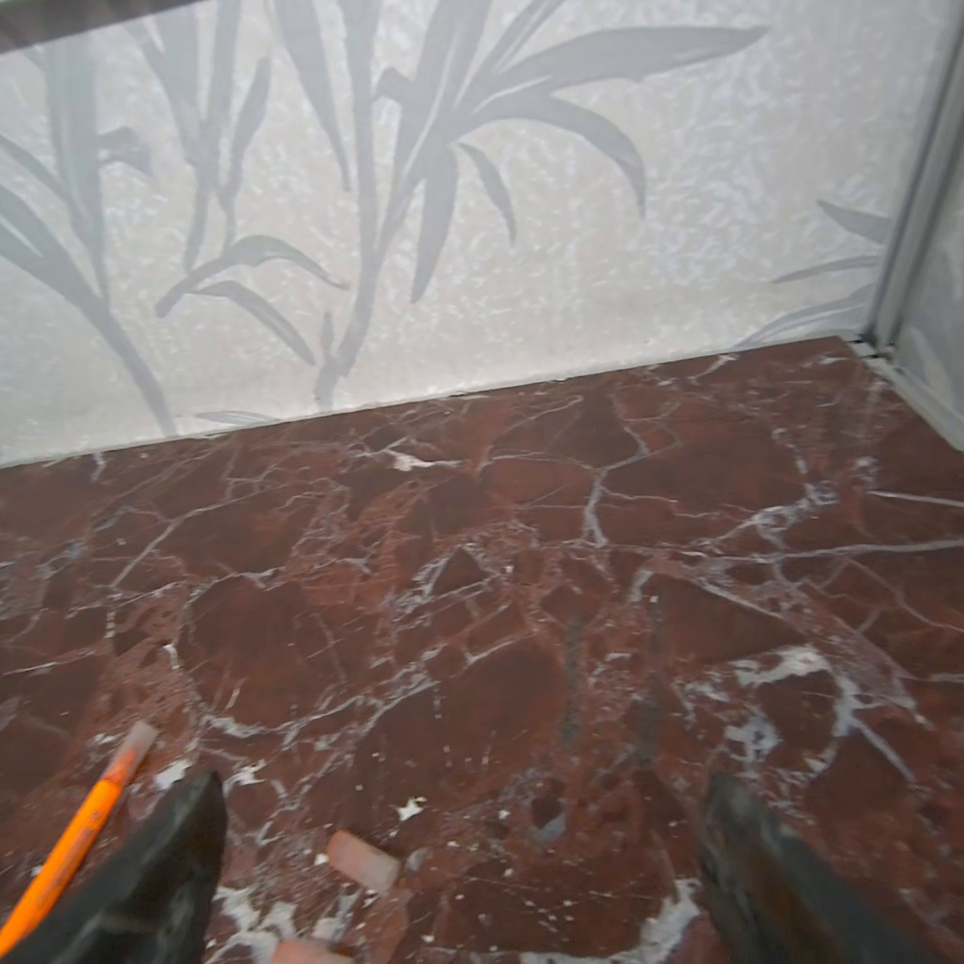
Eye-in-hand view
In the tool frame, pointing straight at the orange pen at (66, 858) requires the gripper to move down.
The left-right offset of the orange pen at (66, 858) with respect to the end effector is 21.5 cm left.
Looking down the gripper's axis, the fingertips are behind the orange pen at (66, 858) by 12.3 cm.
